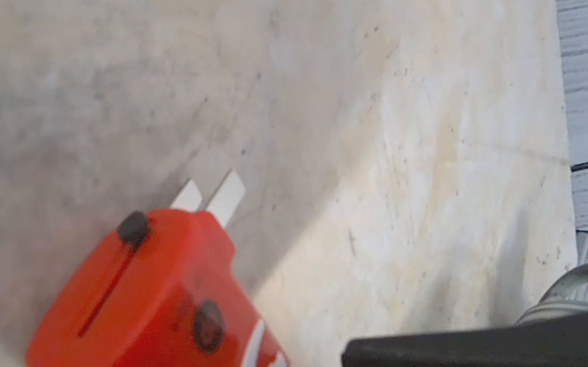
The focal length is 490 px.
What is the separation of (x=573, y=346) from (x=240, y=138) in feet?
0.25

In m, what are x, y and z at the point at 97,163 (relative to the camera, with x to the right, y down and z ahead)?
(-0.039, -0.003, 0.089)

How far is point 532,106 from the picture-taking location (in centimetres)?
38.5

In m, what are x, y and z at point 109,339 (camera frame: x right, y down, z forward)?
(-0.027, 0.021, 0.066)

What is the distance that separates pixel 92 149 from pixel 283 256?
7.0 centimetres

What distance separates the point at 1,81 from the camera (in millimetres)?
72

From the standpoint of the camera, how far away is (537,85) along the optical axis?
0.39 m

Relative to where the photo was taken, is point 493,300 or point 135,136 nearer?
point 135,136

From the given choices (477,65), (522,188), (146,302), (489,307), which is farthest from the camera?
(522,188)

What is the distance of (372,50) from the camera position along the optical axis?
0.603 feet

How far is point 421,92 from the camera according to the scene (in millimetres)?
222

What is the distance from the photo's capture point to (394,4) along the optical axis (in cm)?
19.8

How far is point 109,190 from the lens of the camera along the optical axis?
92 millimetres

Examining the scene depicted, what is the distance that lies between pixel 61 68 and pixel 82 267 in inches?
1.38

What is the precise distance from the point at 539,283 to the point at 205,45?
1.216 feet

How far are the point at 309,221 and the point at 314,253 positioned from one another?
0.034 feet

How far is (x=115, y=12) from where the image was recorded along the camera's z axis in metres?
0.09

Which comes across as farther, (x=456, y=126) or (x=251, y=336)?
(x=456, y=126)

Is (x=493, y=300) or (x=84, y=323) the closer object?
(x=84, y=323)

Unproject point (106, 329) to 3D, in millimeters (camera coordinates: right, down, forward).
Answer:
(-28, 20, 68)

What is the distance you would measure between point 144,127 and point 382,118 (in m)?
0.11

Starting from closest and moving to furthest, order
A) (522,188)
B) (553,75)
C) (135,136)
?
1. (135,136)
2. (522,188)
3. (553,75)

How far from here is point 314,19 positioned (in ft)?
0.50
